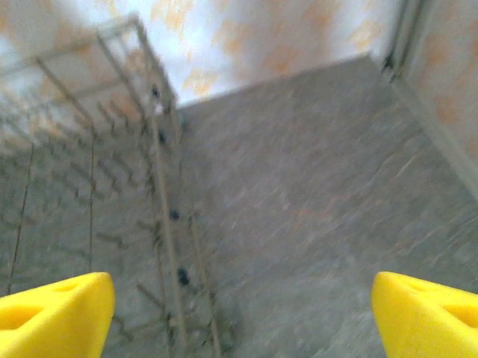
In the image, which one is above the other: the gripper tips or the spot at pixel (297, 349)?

the gripper tips

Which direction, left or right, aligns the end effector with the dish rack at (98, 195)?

left

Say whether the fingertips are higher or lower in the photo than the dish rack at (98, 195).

lower

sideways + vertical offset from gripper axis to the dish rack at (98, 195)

0.224 meters to the left, 0.153 meters down

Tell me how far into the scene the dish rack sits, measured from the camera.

0.453 meters

